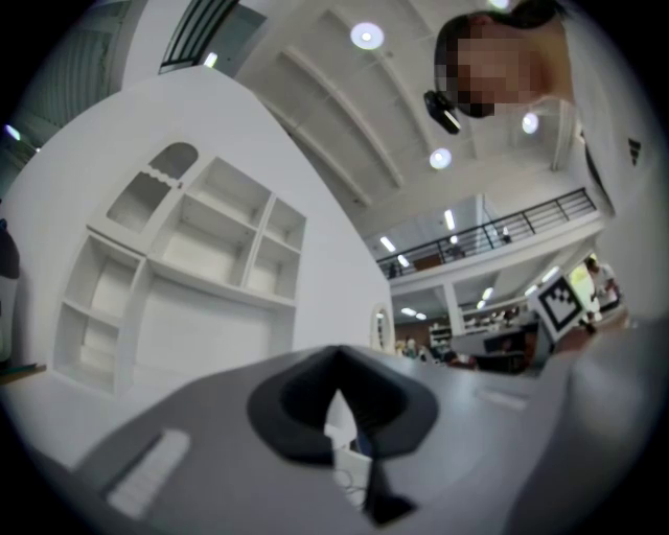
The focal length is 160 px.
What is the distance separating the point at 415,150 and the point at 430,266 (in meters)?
3.849

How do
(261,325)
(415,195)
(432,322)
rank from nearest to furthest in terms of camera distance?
(261,325) < (415,195) < (432,322)

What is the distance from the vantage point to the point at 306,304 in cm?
113.1

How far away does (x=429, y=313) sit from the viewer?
6039 millimetres

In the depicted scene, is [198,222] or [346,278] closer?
[198,222]

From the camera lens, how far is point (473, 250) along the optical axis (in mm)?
3928

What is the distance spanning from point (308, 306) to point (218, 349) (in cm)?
65.1

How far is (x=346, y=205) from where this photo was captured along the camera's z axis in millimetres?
5973

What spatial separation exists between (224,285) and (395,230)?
6240 mm

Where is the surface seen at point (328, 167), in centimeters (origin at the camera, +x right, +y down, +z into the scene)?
(-24.6, -325.1, 459.8)

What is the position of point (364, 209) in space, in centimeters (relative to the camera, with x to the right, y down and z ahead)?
(115.0, -239.9, 619.8)

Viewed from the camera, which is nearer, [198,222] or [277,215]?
[198,222]

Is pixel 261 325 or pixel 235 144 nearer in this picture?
pixel 261 325

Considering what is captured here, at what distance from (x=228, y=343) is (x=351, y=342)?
1071 millimetres

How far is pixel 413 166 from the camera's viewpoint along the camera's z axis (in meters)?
4.634

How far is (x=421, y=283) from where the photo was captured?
387.7 cm

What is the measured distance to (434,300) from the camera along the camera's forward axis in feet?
16.101

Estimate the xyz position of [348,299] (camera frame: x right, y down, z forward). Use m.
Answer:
(0.124, 0.323, 1.567)

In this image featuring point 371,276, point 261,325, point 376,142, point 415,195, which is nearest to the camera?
point 261,325

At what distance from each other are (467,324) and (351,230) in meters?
3.413

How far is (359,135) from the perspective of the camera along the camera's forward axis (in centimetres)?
384.8

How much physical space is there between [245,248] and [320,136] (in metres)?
4.936

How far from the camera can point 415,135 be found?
3728 mm
